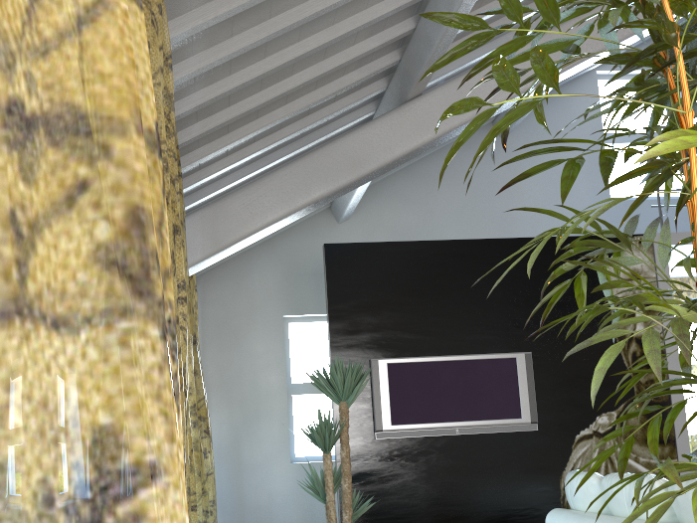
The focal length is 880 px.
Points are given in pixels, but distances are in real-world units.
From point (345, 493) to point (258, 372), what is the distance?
3171 mm

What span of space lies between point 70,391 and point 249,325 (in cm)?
464

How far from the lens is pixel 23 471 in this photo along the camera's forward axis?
11528 mm

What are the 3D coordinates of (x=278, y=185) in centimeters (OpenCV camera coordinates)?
(-45, -48, 565)

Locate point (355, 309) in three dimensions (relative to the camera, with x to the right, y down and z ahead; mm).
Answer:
(55, 395, 7200)

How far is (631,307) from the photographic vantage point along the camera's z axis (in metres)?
1.70

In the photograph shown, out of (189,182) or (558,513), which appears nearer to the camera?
(558,513)

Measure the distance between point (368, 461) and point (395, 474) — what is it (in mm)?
238

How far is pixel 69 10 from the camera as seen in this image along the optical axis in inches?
262

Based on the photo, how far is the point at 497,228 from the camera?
9319 millimetres

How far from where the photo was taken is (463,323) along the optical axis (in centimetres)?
731

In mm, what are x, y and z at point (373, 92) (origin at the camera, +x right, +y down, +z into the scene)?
(166, -1144, 6090)

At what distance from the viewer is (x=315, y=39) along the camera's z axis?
4.71m

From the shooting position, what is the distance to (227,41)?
4.18m

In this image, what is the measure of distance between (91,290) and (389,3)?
415 inches

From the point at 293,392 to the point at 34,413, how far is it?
4304 millimetres

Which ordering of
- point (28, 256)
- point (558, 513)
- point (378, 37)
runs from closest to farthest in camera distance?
point (558, 513) → point (378, 37) → point (28, 256)

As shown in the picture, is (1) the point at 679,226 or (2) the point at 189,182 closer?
(2) the point at 189,182

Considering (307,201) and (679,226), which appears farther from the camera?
(679,226)

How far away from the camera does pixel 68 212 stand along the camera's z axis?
41.6 feet

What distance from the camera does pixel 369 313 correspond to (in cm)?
721

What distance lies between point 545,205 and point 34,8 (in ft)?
23.0

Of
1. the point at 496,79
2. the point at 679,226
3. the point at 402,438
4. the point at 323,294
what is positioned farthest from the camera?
the point at 679,226
